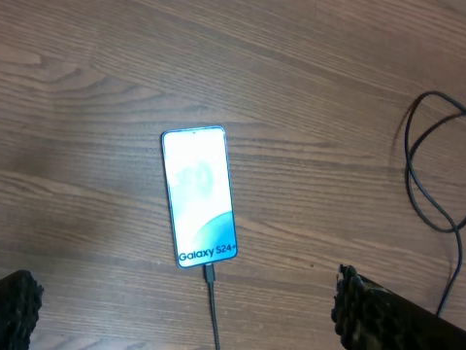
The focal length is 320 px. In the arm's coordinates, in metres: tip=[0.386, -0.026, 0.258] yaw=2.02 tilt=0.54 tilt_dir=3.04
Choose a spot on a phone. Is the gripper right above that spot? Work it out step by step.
Phone: pixel (194, 146)
Going straight down, the gripper lands at: (118, 204)
Gap right in the image ~ 0.084 m
Gap up in the image ~ 0.065 m
Image right, in the arm's axes = (cos(yaw), sin(yaw)) = (cos(2.02), sin(2.02)) = (-0.434, 0.901)
Image up, in the arm's axes = (-sin(yaw), cos(yaw)) = (-0.901, -0.434)
Move = gap right * image right + gap up * image up = 0.084 * (-0.434, 0.901) + 0.065 * (-0.901, -0.434) = (-0.095, 0.047) m
New position = tip + move = (0.386, -0.026) + (-0.095, 0.047) = (0.291, 0.021) m
Distance to move = sqrt((-0.095)**2 + 0.047**2) = 0.106 m
Lined up (within 0.02 m)? 0.106 >= 0.02, so no
